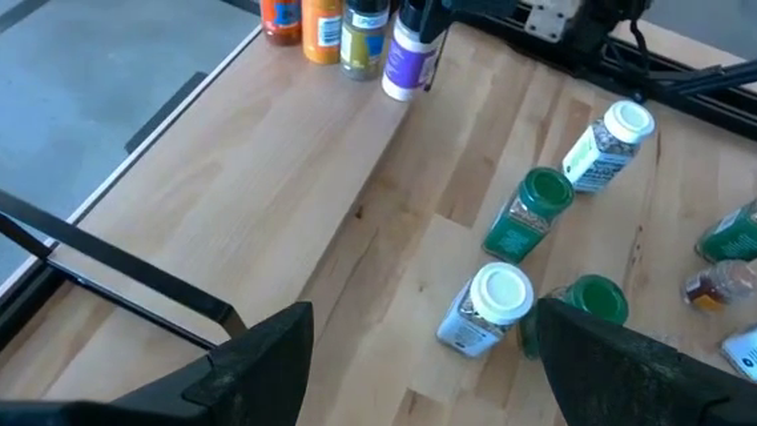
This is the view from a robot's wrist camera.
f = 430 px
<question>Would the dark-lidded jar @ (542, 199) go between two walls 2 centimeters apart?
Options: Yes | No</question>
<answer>No</answer>
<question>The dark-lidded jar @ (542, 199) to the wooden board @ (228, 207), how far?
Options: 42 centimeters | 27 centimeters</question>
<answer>27 centimeters</answer>
